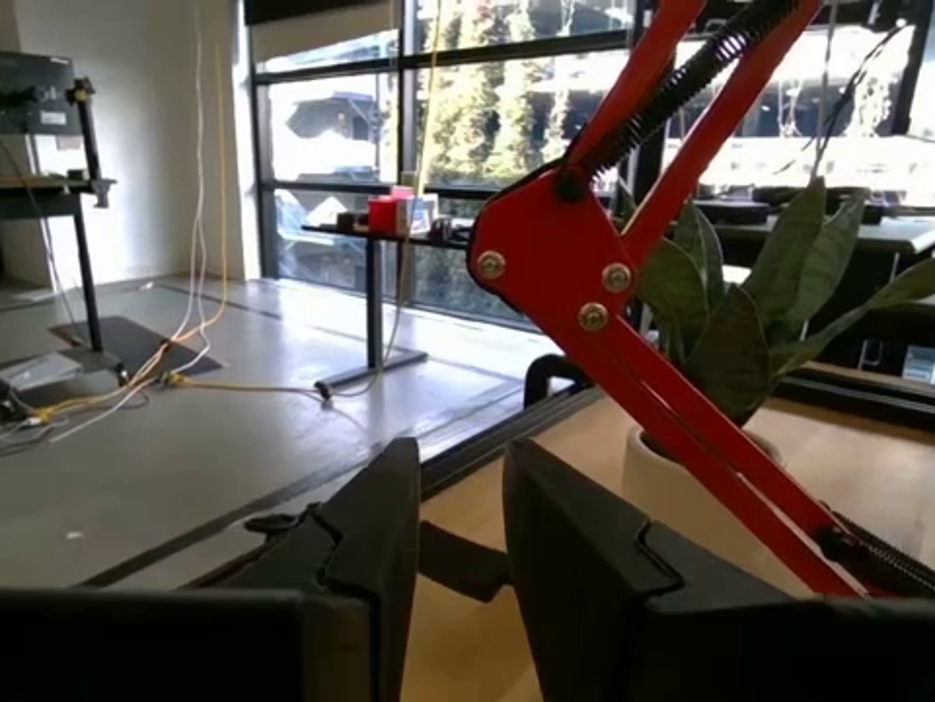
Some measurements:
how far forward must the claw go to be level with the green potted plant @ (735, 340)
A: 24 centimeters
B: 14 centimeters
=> A
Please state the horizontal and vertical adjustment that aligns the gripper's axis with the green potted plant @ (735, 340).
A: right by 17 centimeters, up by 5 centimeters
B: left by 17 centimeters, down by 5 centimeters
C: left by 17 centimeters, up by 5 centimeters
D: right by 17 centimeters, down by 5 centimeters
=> D
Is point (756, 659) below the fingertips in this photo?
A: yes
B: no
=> A
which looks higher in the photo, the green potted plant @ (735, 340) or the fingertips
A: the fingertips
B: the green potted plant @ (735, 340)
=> B
